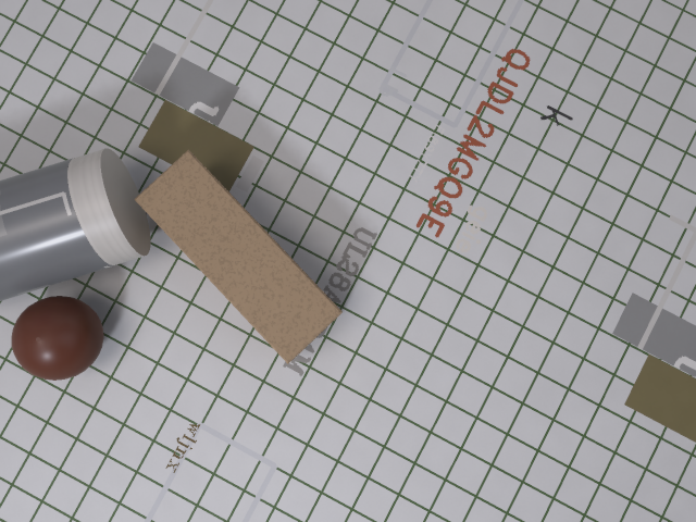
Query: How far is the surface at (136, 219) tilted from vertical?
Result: 0 degrees.
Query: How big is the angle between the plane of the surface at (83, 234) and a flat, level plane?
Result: 32 degrees.
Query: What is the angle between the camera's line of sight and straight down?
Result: 5 degrees.
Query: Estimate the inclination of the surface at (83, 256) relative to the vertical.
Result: 35 degrees.
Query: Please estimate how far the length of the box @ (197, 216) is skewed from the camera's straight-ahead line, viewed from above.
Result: 45 degrees.
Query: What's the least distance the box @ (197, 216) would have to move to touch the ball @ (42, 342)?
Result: 53 mm.
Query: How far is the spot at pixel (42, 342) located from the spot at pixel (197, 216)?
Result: 88 mm.
